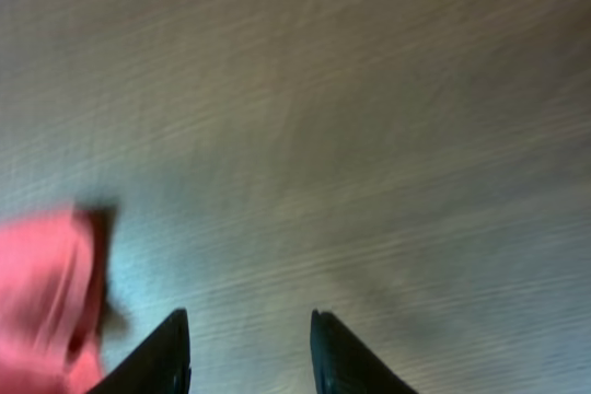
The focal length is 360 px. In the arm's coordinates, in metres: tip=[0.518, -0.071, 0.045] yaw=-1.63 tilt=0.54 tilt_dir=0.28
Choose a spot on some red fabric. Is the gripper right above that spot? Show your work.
Red fabric: pixel (7, 290)
Spot straight below the gripper: (283, 290)
Gap right in the picture ≈ -0.140 m
Gap up in the picture ≈ -0.007 m
Picture right, in the arm's axes = (cos(yaw), sin(yaw)) = (cos(-1.63), sin(-1.63)) = (-0.059, -0.998)
Picture up, in the arm's axes = (-sin(yaw), cos(yaw)) = (0.998, -0.059)
Move = gap right × picture right + gap up × picture up = -0.140 × (-0.059, -0.998) + (-0.007) × (0.998, -0.059) = (0.001, 0.140) m
New position = tip + move = (0.518, -0.071) + (0.001, 0.140) = (0.519, 0.069) m
Length of the move = √(0.001² + 0.140²) = 0.140 m
Lined up (within 0.02 m)? 0.140 ≥ 0.02, so no
